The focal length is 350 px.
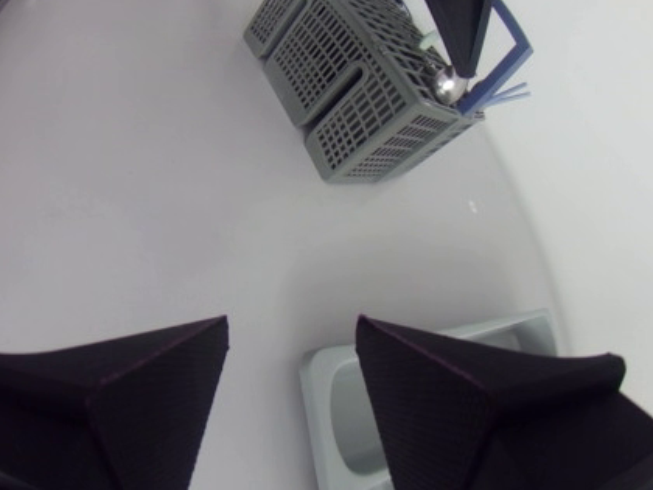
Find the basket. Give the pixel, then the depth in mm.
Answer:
(356, 56), 241 mm

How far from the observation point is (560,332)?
568mm

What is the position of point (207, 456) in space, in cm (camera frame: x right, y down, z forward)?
(-6.3, 11.8, 16.2)

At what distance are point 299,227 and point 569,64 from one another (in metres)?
0.733

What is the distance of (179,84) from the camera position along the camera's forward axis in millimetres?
257

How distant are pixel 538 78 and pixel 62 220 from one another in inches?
34.08

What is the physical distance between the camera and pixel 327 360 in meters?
0.197

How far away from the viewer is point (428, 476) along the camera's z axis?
0.223 feet

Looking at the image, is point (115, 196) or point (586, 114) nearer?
point (115, 196)

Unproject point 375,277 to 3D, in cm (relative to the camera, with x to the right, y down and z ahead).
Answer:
(4.2, 2.8, 30.0)

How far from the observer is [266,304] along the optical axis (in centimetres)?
22.7

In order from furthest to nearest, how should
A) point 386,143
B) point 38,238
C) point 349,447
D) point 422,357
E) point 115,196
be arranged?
1. point 386,143
2. point 349,447
3. point 115,196
4. point 38,238
5. point 422,357

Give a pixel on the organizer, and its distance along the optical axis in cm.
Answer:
(342,383), 23.3 cm

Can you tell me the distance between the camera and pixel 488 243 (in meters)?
0.481

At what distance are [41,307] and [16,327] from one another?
19 millimetres

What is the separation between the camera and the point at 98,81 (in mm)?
209

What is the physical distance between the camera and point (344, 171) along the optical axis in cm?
29.2

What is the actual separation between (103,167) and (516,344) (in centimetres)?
48.0

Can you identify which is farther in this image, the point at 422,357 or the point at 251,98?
the point at 251,98
